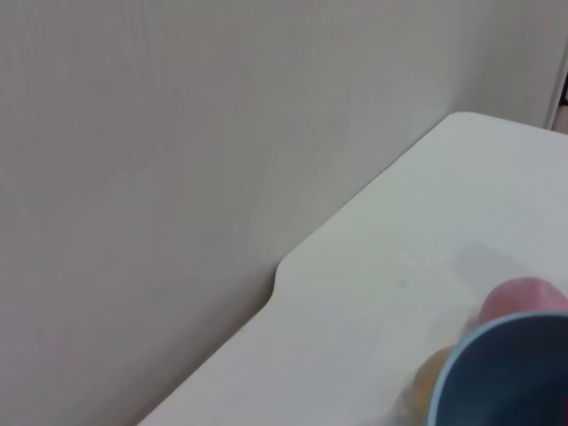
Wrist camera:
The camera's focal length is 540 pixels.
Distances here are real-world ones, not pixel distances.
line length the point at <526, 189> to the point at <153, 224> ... 386 millimetres
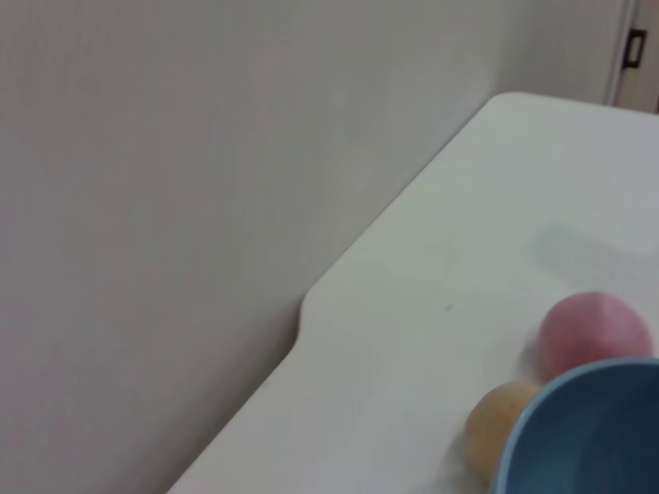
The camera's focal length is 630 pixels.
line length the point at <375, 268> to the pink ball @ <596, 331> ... 171 millimetres
